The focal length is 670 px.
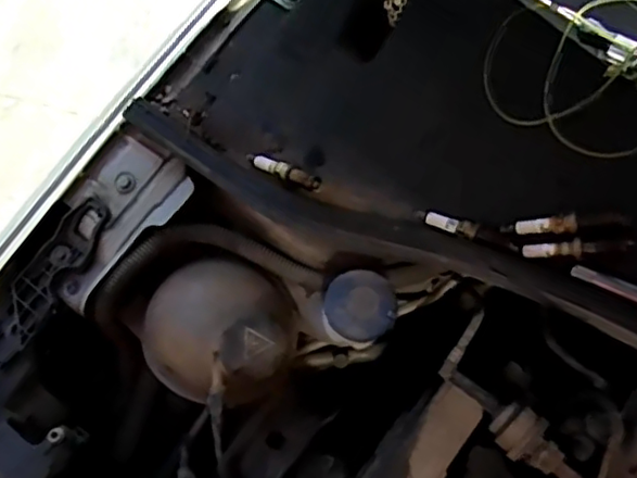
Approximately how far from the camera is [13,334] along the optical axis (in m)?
0.585

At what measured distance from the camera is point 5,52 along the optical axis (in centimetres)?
148.0

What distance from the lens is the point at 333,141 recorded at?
1.826 feet

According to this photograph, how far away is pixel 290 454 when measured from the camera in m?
0.639

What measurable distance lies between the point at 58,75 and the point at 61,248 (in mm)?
984

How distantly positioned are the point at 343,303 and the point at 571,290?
167 mm

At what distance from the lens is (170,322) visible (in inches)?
22.90

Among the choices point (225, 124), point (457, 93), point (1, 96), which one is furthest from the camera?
point (1, 96)

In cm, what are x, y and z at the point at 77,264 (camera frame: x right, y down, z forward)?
(-22.0, 2.3, 61.1)

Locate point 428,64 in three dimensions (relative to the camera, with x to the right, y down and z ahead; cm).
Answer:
(8.8, -14.0, 54.3)

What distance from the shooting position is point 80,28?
1504mm

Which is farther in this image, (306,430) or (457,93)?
(306,430)

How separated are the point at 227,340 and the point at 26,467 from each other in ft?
0.674

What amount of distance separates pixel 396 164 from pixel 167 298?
0.230 metres

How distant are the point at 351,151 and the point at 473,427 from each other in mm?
242

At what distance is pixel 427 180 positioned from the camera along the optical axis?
0.520 metres

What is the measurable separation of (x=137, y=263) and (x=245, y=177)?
130mm

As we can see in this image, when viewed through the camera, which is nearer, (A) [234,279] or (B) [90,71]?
(A) [234,279]

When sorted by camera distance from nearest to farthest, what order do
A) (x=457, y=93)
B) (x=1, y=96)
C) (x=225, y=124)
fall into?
(x=457, y=93) < (x=225, y=124) < (x=1, y=96)

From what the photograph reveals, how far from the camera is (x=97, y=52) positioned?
4.863ft

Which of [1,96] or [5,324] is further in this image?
[1,96]

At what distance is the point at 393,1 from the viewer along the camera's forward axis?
620 mm

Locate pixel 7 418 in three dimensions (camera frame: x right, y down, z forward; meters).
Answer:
(-0.269, 0.155, 0.576)
